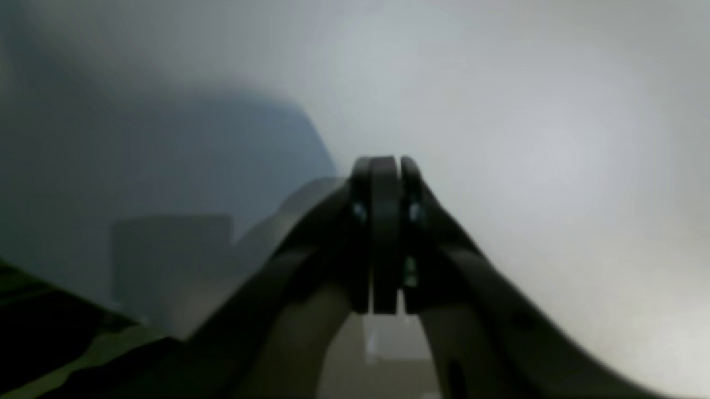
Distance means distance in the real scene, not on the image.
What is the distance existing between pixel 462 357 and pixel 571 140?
0.101 m

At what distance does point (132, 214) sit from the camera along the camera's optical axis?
0.155 meters

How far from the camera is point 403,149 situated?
0.454 ft

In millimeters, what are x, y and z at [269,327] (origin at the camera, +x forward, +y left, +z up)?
(62, 14, -22)

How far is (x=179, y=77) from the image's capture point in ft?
0.500

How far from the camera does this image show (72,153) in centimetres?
15.9

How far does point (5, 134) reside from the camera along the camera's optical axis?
16.3 cm

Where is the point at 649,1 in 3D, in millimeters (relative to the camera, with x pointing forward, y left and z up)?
(127, -109, 73)

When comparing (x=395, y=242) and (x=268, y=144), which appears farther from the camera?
(x=268, y=144)

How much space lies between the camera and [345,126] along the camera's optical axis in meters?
0.142

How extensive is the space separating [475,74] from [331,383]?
0.132m

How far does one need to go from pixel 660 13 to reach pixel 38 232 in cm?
26.1

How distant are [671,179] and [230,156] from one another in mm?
168

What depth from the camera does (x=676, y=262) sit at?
0.125 metres

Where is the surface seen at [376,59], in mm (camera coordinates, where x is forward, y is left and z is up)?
(140, -9, 54)

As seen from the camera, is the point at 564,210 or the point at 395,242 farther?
the point at 564,210

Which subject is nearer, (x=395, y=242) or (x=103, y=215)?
(x=395, y=242)

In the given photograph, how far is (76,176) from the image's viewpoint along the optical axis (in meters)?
0.158

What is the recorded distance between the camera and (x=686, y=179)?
0.412 ft

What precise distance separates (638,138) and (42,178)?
238 millimetres
